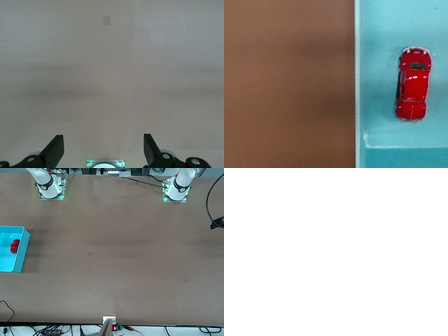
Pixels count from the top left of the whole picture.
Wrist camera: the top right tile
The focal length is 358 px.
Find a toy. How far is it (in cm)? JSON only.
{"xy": [411, 82], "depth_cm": 49.8}
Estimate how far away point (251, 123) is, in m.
0.545
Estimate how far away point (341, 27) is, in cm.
51.5
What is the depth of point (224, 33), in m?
0.510
